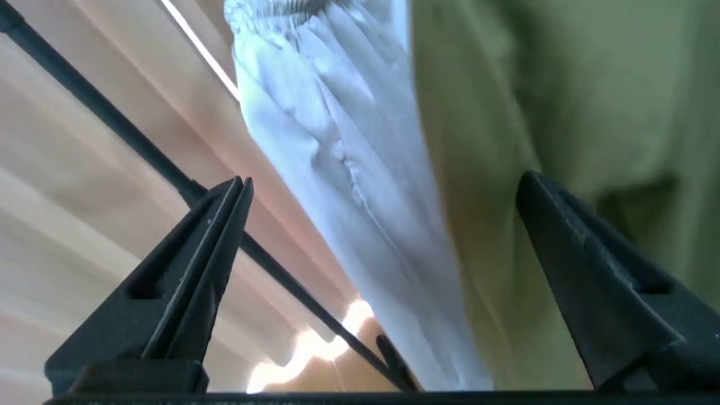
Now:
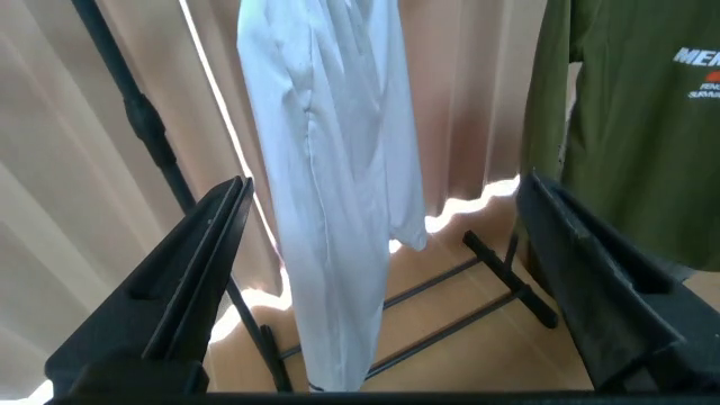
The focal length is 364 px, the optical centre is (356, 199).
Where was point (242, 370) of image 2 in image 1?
[372, 375]
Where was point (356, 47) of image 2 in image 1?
[384, 59]
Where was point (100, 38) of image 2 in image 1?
[145, 147]
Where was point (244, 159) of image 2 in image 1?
hidden
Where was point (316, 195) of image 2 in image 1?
[381, 236]
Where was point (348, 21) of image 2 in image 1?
[364, 40]
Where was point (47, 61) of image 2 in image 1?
[130, 157]
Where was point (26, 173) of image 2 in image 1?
[147, 250]
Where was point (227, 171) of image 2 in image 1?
hidden
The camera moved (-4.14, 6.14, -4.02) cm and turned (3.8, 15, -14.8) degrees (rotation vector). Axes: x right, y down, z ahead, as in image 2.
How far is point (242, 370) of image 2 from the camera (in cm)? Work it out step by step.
Match in image 1: (372, 375)
Lens distortion: small
Corrected for the turn = (372, 375) rotated by (-3.8, -15, 14.8) degrees = (222, 399)
Disparity in y = 399 − 370 = 29 px
Pixels from centre = 399 − 199 = 200 px
Depth = (focal length × move down − pixels from centre × move ahead) / disparity = (364 × 6.14 − 200 × (-4.02)) / 29 = (2234.96 − (-804)) / 29 = 3038.96 / 29 = 104.8 cm
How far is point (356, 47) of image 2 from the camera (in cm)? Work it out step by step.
Match in image 1: (384, 59)
Lens distortion: small
Corrected for the turn = (384, 59) rotated by (-3.8, -15, 14.8) degrees = (321, 85)
Disparity in y = 85 − 47 = 38 px
Pixels from centre = 85 − 199 = -114 px
Depth = (focal length × move down − pixels from centre × move ahead) / disparity = (364 × 6.14 − (-114) × (-4.02)) / 38 = (2234.96 − 458.28) / 38 = 1776.68 / 38 = 46.8 cm
